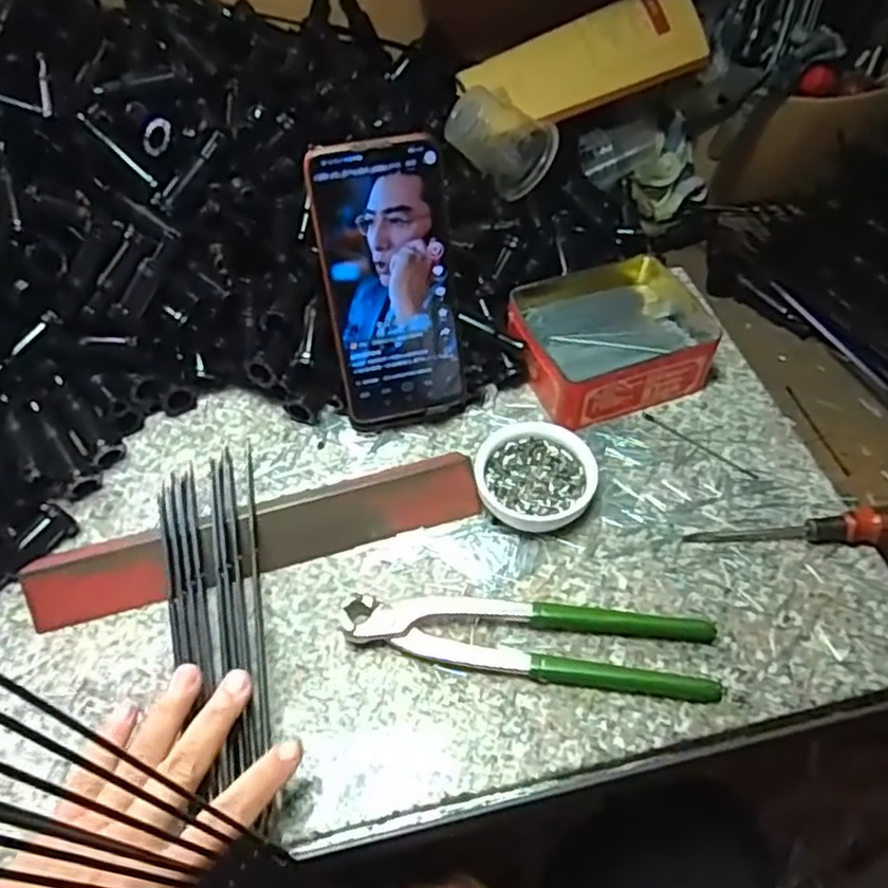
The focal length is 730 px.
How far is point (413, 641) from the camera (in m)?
0.381
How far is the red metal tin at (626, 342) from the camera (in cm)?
51.1
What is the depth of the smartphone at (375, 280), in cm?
44.0
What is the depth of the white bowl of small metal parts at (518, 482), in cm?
44.6
